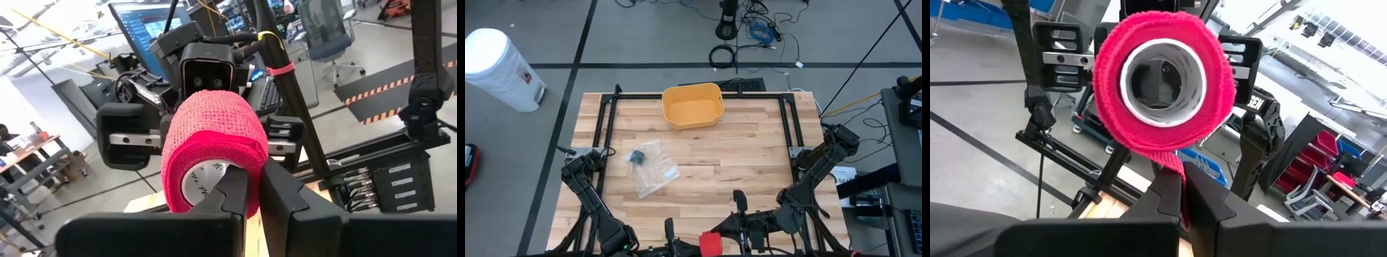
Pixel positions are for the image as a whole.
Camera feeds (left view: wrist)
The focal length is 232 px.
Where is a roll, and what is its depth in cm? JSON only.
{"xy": [215, 150], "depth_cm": 9.4}
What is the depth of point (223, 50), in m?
0.218
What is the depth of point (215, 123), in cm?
10.2
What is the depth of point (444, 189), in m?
1.285
